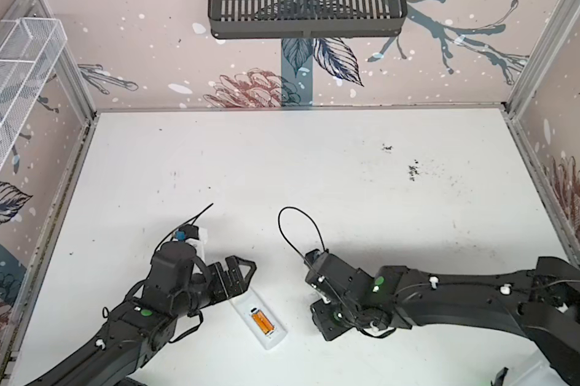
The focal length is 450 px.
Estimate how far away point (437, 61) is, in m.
1.185
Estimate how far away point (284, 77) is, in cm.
123.4
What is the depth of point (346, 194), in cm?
106.8
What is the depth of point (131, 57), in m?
1.169
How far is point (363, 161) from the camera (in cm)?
113.0
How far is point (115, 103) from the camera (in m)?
1.289
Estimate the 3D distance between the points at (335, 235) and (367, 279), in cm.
29.9
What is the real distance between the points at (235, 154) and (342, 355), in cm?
54.0
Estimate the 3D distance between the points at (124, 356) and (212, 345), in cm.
32.0
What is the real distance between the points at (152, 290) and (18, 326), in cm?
45.3
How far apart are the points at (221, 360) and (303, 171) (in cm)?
47.1
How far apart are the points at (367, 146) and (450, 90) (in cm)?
30.5
